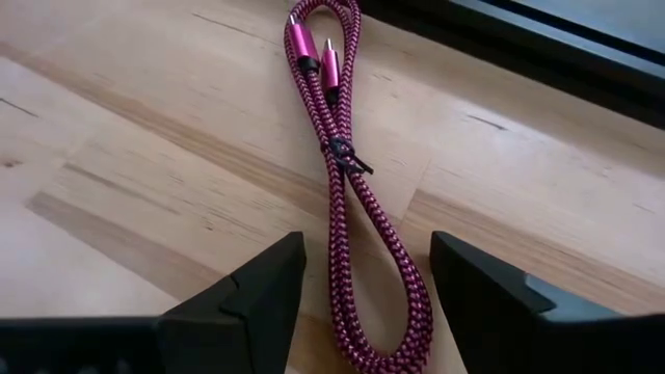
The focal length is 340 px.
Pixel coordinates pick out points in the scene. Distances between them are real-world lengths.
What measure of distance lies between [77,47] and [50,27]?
0.043 feet

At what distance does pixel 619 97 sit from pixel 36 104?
0.196 metres

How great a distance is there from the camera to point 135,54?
0.369ft

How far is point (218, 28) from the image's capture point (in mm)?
119

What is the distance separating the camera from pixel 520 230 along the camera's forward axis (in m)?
0.100

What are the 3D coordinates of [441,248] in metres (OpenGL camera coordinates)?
(0.027, -0.016, -0.091)

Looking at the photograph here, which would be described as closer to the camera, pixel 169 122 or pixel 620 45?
pixel 169 122

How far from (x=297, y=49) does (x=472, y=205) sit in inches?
3.01

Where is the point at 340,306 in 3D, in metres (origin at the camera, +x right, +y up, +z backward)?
(0.000, -0.030, -0.085)

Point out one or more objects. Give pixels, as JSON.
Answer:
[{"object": "purple braided USB-C cable", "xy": [348, 177]}]

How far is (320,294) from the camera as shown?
9.1 cm

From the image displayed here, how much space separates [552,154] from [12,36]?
18.1 centimetres

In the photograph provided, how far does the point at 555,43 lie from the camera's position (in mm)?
121

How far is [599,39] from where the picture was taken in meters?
0.130

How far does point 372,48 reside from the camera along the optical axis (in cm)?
12.3

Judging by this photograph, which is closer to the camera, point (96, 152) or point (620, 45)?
point (96, 152)

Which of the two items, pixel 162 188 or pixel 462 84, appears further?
pixel 462 84

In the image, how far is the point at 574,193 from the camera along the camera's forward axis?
0.346 ft
